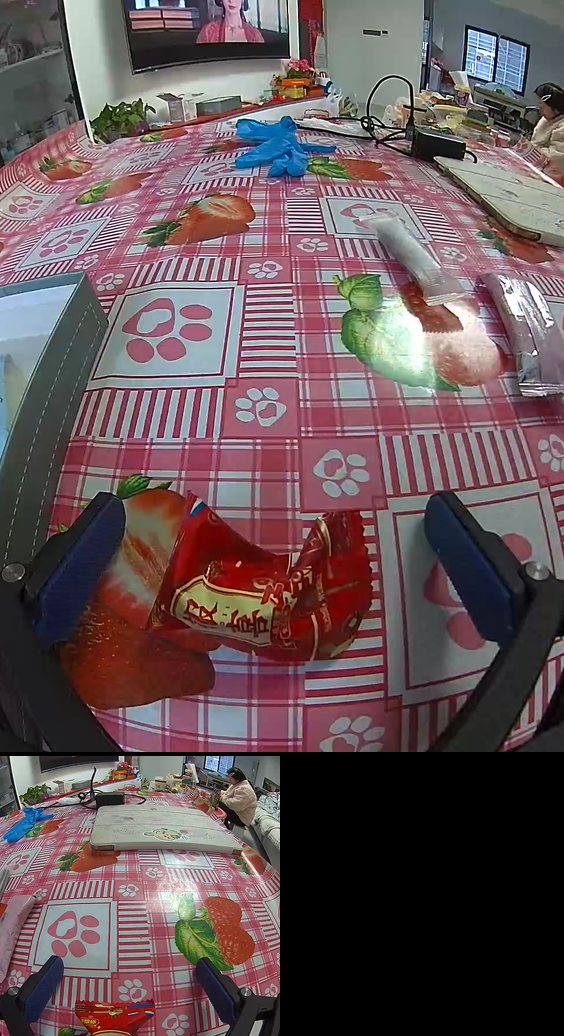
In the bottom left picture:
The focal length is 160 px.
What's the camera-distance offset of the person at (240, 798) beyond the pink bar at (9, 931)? 1028 millimetres
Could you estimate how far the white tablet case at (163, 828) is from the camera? 227 millimetres
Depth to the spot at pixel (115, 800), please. 307 millimetres
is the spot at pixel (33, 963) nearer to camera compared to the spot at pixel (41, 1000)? no
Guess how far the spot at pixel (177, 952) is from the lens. 112 millimetres
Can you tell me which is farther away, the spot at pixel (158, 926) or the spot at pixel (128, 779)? the spot at pixel (128, 779)
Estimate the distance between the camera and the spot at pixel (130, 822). 238 millimetres
